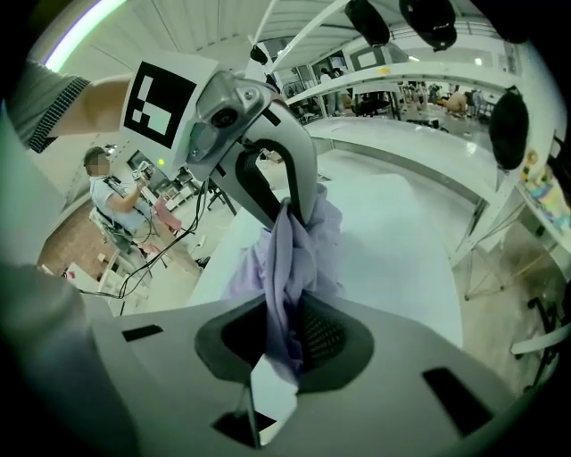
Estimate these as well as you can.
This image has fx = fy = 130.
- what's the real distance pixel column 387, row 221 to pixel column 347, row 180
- roughly 212 millimeters
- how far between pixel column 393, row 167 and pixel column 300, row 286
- roughly 1577 millimeters
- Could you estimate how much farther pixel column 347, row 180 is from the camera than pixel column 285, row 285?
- roughly 329 millimeters
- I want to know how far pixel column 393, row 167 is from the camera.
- roughly 1089 millimeters
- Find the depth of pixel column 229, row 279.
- roughly 316 millimeters
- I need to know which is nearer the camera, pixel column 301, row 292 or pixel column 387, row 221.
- pixel column 301, row 292
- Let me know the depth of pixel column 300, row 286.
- roughly 101 millimeters
